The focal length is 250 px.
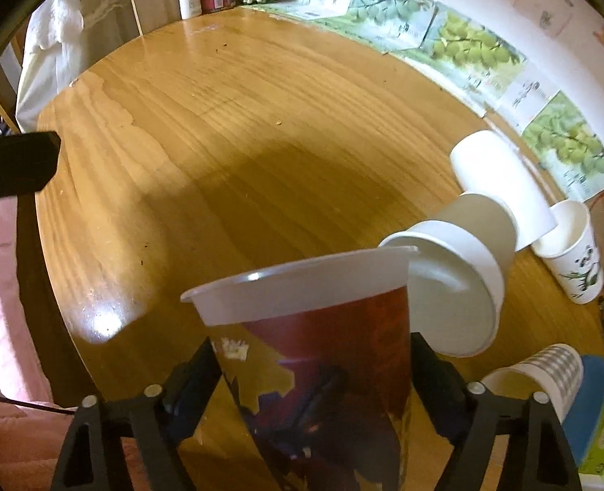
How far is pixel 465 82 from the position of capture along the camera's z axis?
26.0 cm

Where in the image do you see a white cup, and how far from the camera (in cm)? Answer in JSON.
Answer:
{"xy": [500, 182], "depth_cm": 12.8}

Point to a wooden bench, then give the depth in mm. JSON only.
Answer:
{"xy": [237, 141], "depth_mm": 176}

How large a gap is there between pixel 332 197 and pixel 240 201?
59 mm

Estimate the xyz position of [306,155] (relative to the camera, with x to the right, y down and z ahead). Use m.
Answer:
(0.003, -0.064, 0.174)

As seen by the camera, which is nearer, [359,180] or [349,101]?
[359,180]

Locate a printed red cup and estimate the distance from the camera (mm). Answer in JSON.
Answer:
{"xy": [324, 359], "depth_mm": 55}

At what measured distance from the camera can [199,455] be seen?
0.100m

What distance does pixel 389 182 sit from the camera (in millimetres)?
171

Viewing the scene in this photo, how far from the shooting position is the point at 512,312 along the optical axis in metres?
0.140

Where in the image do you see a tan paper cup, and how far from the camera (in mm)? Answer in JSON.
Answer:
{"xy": [464, 264], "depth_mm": 85}

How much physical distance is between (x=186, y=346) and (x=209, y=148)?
0.138 metres

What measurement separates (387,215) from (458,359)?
106mm

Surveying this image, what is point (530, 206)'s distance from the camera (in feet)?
0.377

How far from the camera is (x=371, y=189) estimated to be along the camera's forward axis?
6.59 inches

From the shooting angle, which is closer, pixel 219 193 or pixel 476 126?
pixel 219 193

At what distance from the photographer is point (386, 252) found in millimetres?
62

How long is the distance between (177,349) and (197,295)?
0.081m

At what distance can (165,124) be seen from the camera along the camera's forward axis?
184 millimetres

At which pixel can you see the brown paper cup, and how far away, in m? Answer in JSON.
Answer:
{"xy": [472, 240], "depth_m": 0.088}

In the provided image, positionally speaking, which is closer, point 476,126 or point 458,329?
point 458,329

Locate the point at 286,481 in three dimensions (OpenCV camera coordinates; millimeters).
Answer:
(-7, 78, 57)
